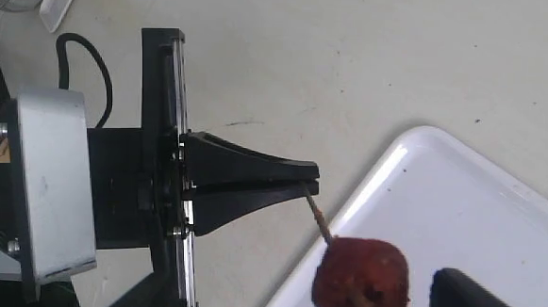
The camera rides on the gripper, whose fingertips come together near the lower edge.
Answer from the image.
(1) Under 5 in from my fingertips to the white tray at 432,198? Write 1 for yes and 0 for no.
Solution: 0
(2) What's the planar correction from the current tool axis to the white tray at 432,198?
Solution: right by 4.0 in / down by 2.6 in
